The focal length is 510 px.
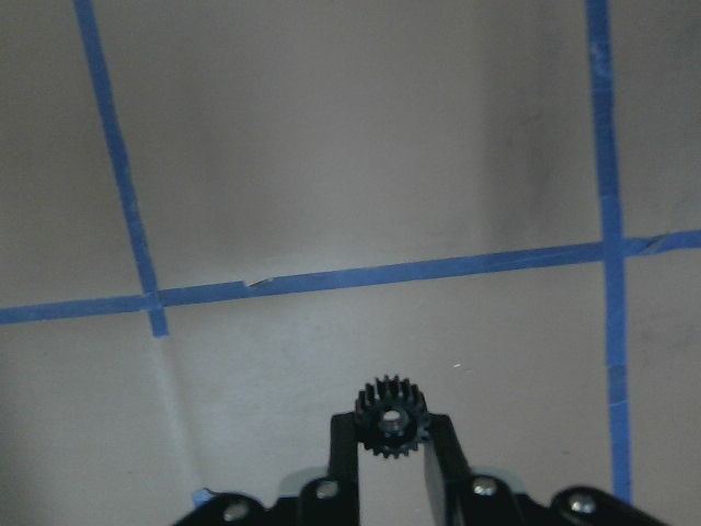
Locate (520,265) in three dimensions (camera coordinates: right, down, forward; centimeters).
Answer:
(8.6, 0.1, 26.0)

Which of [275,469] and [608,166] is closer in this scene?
[608,166]

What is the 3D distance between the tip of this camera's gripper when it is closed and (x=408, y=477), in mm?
153

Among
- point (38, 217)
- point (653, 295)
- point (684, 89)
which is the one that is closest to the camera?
point (684, 89)

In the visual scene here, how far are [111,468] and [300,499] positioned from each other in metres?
0.261

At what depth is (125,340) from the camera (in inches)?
11.66

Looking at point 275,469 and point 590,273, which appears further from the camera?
point 275,469

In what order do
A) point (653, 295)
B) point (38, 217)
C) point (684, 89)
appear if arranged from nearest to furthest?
point (684, 89)
point (653, 295)
point (38, 217)

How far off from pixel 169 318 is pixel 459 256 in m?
0.165

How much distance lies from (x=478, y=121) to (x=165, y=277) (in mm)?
186

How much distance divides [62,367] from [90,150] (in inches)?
5.19

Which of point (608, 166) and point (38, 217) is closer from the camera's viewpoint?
point (608, 166)

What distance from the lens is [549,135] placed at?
0.802 ft

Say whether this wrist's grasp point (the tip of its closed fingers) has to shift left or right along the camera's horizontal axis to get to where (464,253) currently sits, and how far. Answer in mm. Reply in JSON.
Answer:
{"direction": "right", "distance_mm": 46}

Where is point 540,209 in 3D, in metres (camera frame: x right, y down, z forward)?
(0.093, -0.026, 0.253)

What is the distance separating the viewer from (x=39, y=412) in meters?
0.315

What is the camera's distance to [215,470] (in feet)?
1.016

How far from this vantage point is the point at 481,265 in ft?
0.862

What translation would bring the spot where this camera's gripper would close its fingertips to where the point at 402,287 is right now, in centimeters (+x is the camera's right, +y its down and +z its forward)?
(1.5, -4.5, 11.0)

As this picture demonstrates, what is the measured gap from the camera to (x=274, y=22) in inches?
9.71

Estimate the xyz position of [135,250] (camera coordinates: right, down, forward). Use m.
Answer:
(-0.121, -0.007, 0.282)

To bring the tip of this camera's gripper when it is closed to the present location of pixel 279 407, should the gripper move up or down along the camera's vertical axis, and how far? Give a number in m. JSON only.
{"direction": "down", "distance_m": 0.026}

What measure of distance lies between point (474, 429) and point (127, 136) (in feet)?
0.806

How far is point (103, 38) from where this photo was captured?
10.14 inches

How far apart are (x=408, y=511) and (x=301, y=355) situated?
114 millimetres

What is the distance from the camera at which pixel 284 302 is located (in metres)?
0.280

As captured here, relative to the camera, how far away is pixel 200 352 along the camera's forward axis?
0.292 metres
